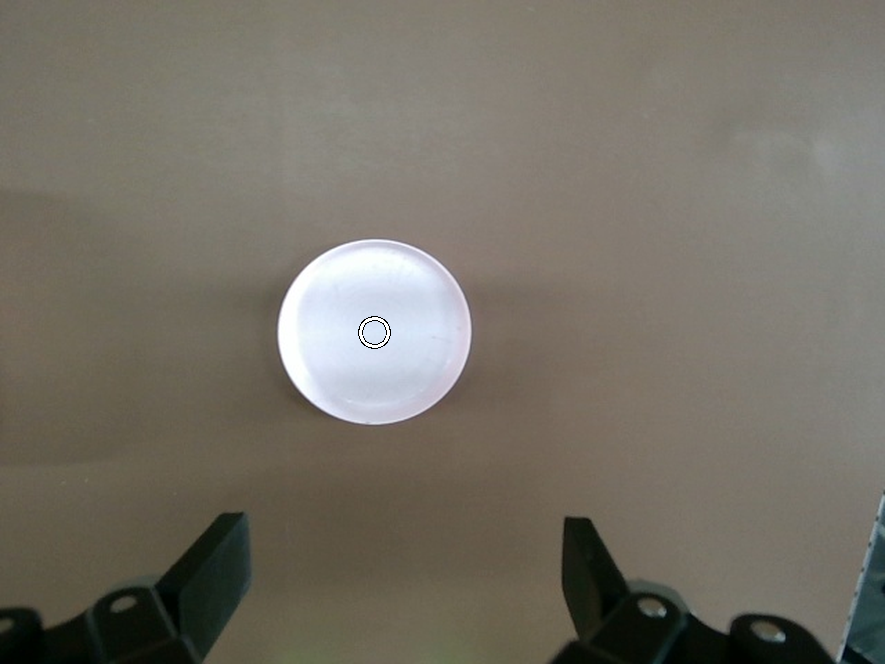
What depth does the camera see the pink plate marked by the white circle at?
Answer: 53.6 centimeters
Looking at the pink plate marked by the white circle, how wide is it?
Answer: 18.7 centimeters
